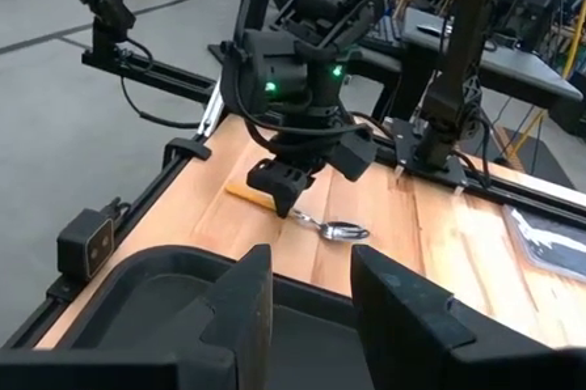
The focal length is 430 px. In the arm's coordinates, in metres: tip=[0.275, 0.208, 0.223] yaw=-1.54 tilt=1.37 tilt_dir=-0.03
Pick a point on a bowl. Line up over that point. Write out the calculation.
Bowl: at (348, 229)
Spot straight below the gripper: below the picture
Offset right in the picture ~ 0.145 m
Offset up in the picture ~ 0.349 m
Picture right, in the arm's axes = (cos(yaw), sin(yaw)) = (cos(-1.54), sin(-1.54)) = (0.031, -1.000)
Picture up, in the arm's axes = (-sin(yaw), cos(yaw)) = (1.000, 0.031)
Move = offset right * picture right + offset up * picture up = 0.145 * (0.031, -1.000) + 0.349 * (1.000, 0.031) = (0.353, -0.134) m
New position = tip + move = (0.275, 0.208) + (0.353, -0.134) = (0.628, 0.074) m
Distance to move = sqrt(0.353**2 + (-0.134)**2) = 0.378 m
Lined up before moving (within 0.02 m)? 0.378 >= 0.02, so no
